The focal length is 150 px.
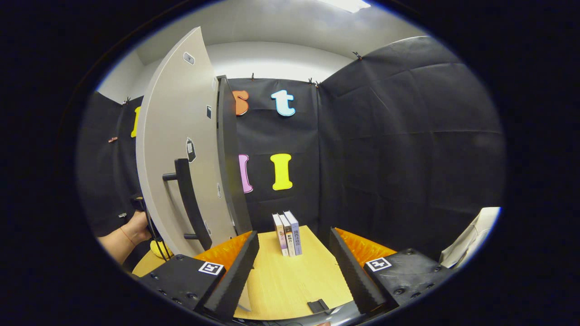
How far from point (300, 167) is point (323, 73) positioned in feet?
3.71

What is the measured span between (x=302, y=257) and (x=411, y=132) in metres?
0.80

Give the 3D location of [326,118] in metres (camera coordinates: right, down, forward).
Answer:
(0.271, -0.420, 1.039)

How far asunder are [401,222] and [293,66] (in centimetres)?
158.5

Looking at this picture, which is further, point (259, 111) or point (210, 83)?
point (259, 111)

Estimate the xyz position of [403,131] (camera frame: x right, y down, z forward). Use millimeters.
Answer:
(478, -169, 465)

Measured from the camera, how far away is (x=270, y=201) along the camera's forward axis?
3.414ft

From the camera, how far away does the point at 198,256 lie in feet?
0.24

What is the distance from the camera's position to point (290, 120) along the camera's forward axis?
41.77 inches

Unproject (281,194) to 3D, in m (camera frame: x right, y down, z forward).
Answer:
(-0.073, 0.239, 1.065)

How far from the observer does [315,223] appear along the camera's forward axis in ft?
3.84

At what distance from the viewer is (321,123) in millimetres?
1104

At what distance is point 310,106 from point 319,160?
524 mm

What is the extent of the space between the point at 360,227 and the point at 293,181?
60.8 centimetres

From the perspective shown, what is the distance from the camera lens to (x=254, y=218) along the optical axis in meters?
1.00

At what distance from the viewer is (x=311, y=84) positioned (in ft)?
3.67

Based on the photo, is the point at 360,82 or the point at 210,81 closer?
the point at 210,81

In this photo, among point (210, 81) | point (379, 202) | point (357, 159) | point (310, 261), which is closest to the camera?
point (210, 81)

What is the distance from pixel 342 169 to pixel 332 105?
529 millimetres

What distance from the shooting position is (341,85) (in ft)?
2.62

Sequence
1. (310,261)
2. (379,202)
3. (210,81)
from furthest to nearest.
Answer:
(379,202)
(310,261)
(210,81)

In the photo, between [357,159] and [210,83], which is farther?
[357,159]

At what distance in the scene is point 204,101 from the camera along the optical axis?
0.28 metres
